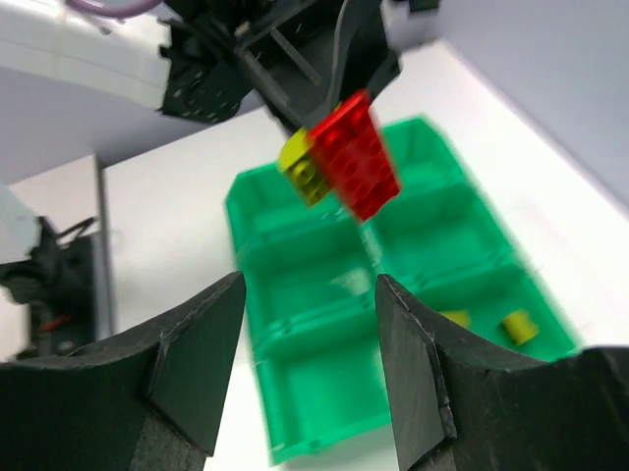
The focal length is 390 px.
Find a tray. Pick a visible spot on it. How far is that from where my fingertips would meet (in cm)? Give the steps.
Where the fingertips would meet: at (308, 281), depth: about 14.9 cm
Tray: at (323, 444), depth: about 35.2 cm
Forward = object depth - fingertip depth = 35.2 - 14.9 = 20.3 cm
Right of the fingertips: about 0.7 cm
Down from the fingertips: about 17.6 cm
Straight-line distance = sqrt(forward^2 + right^2 + down^2) = sqrt(20.3^2 + 0.7^2 + 17.6^2) = 26.9 cm
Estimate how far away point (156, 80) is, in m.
0.314
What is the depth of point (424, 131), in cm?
56.8
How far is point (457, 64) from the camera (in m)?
0.725
